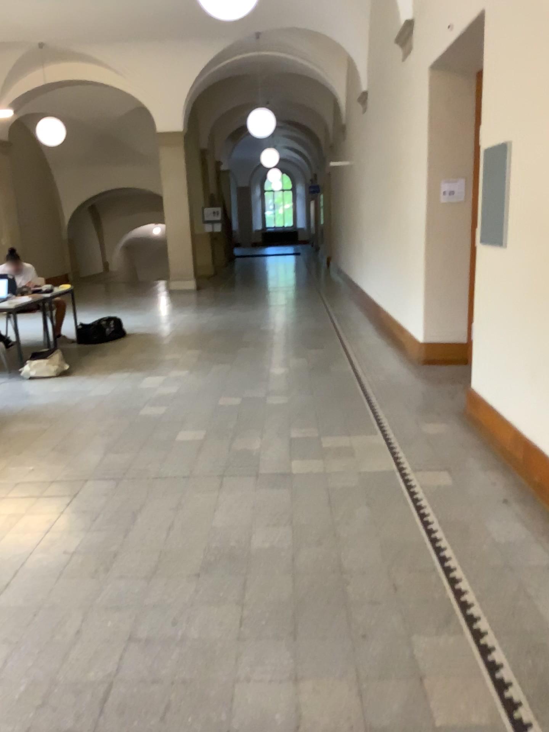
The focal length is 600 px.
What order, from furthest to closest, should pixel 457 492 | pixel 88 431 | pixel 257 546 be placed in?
pixel 88 431 → pixel 457 492 → pixel 257 546

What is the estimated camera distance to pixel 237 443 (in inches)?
158

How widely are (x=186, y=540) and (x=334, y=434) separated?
1572 millimetres

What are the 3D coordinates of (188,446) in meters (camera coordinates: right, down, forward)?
(-0.56, 0.59, 4.00)

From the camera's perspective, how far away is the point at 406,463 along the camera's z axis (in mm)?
3615

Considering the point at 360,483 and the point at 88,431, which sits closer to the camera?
the point at 360,483

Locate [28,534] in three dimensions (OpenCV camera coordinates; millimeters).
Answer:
(-1187, 857, 2906)

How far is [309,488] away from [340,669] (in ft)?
4.47

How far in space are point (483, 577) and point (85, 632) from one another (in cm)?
156

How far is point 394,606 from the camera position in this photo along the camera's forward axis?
90.1 inches

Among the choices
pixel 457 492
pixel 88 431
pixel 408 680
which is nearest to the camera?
pixel 408 680

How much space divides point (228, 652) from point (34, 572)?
102cm

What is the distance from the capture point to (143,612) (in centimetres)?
231

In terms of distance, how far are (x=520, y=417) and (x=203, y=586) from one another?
2.05 m

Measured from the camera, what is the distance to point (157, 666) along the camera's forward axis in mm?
2025

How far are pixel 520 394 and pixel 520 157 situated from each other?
132 cm

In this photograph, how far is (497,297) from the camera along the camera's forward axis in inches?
146

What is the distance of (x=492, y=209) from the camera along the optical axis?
3.64 m

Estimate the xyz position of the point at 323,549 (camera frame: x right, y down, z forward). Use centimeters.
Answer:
(22, 86, 270)

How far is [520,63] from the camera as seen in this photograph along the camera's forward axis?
3.21 meters

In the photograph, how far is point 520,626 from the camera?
2137 mm

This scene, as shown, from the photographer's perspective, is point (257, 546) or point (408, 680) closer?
point (408, 680)
